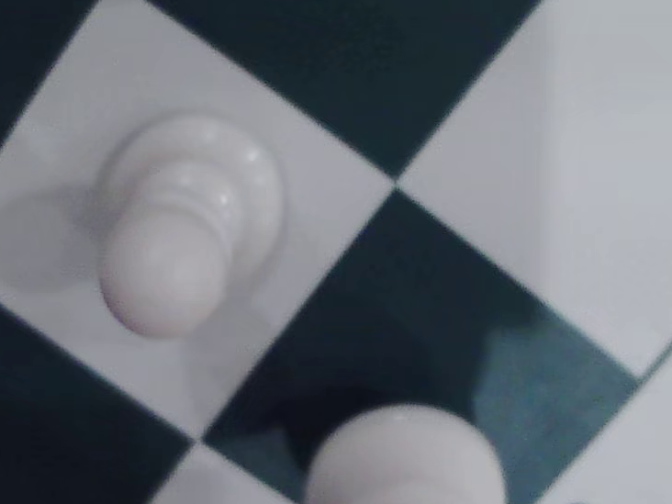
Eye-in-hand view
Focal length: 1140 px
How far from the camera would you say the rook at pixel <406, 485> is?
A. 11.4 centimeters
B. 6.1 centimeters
A.

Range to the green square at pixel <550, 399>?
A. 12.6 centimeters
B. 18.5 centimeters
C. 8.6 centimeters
A.

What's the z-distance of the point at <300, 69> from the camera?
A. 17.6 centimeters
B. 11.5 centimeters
B.

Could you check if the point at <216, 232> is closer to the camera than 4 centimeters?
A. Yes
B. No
B.

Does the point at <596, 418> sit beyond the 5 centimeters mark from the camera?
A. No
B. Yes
B.

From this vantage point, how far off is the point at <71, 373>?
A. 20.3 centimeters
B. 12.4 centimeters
B.

